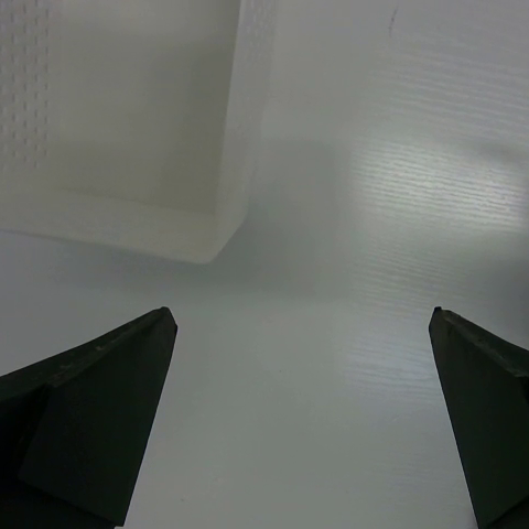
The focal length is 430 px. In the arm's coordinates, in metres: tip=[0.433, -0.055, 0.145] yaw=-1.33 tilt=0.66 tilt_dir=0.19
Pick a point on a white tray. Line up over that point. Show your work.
White tray: at (112, 110)
Going straight down, the gripper lands at: (300, 250)
Error right in the image ≈ -0.109 m
Error up in the image ≈ 0.086 m
Image right, in the arm's axes = (cos(yaw), sin(yaw)) = (cos(-1.33), sin(-1.33)) = (0.238, -0.971)
Image up, in the arm's axes = (-sin(yaw), cos(yaw)) = (0.971, 0.238)
Move = error right × image right + error up × image up = -0.109 × (0.238, -0.971) + 0.086 × (0.971, 0.238) = (0.058, 0.126) m
Goal = tip + move = (0.433, -0.055) + (0.058, 0.126) = (0.491, 0.071) m
Length of the move = √(0.058² + 0.126²) = 0.139 m
Lined up to begin with (within 0.02 m)? 0.139 ≥ 0.02, so no
